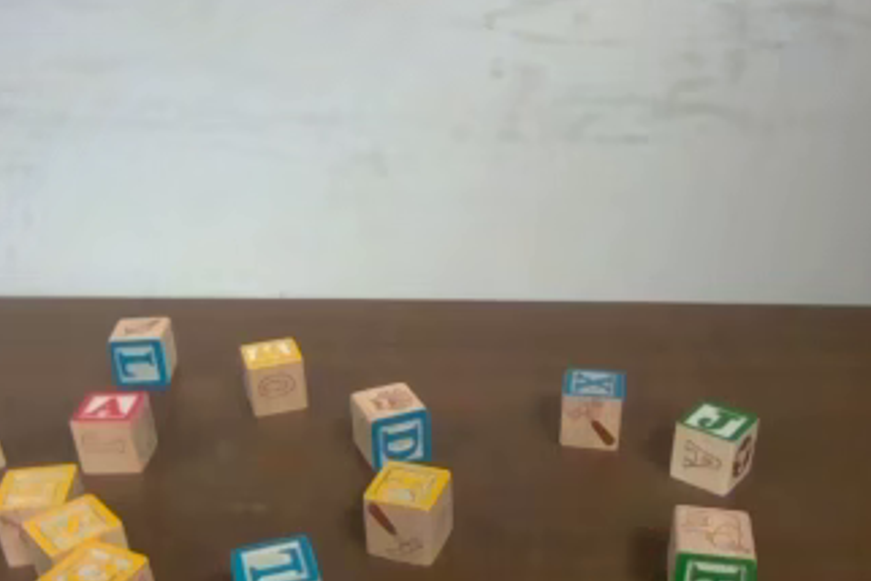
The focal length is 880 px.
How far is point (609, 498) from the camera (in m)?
0.419
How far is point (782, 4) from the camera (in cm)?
53.1
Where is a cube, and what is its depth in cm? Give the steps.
Location: (405, 500)
Opposite edges: (408, 462), (408, 563)
Size in the image = 563 - 462 = 101 px
Actual size ≈ 4.3 cm
Distance from the camera = focal length × actual size / size in the image = 880 × 4.3 / 101 = 37.5 cm
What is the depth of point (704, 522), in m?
0.349
